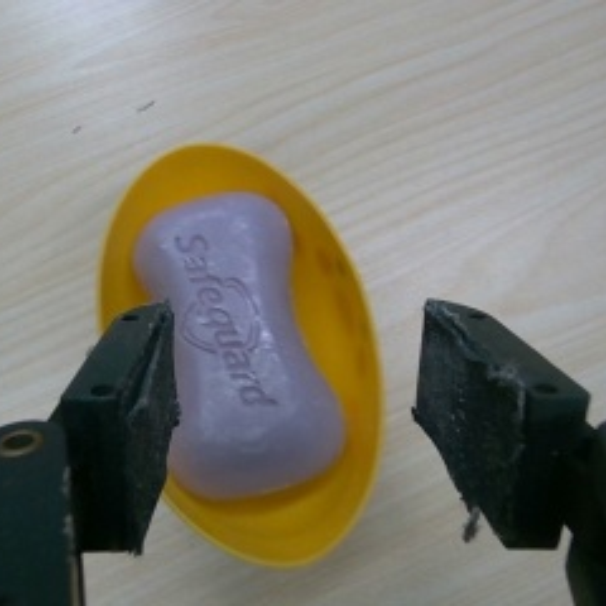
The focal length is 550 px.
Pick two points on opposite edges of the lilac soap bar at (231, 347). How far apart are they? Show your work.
Actual size: about 8.9 cm
Edges: (195, 200), (268, 492)
Size in the image = sqrt((268 - 195)^2 + (492 - 200)^2) = 301 px
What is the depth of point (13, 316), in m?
0.218
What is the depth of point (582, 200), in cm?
22.9
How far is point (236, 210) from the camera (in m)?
0.170
